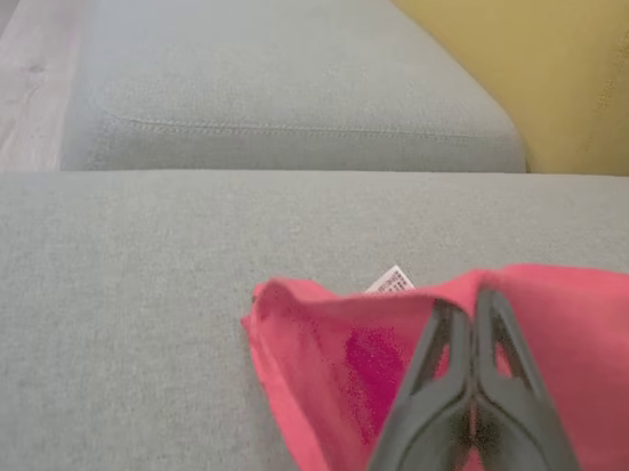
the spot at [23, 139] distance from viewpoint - 128.5 cm
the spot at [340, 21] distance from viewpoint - 93.8 cm
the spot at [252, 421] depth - 28.9 cm
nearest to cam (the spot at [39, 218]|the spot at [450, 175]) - the spot at [39, 218]
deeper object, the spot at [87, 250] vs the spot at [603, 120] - the spot at [603, 120]
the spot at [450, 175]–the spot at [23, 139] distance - 102.6 cm
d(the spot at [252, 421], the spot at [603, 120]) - 64.6 cm
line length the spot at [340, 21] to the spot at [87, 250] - 67.7 cm
